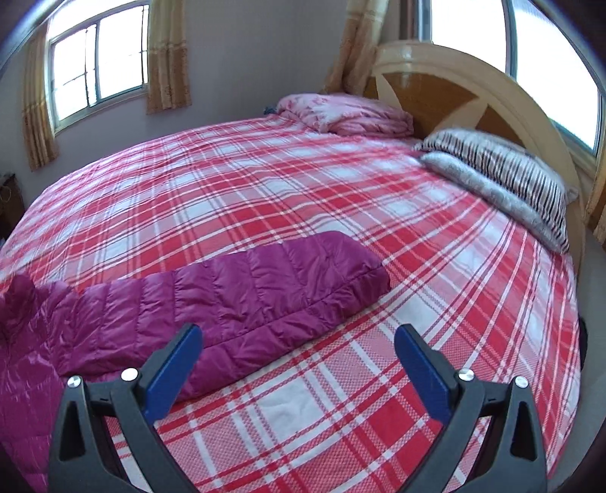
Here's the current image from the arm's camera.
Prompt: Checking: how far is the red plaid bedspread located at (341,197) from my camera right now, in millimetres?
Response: 403 mm, roughly.

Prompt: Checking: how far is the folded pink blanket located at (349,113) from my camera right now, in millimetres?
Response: 777 mm, roughly.

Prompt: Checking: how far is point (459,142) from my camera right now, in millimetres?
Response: 526 mm, roughly.

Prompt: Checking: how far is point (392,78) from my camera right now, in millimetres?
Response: 886 mm, roughly.

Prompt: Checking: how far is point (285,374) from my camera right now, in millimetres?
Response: 180 mm, roughly.

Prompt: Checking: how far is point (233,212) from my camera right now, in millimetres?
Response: 360 mm, roughly.

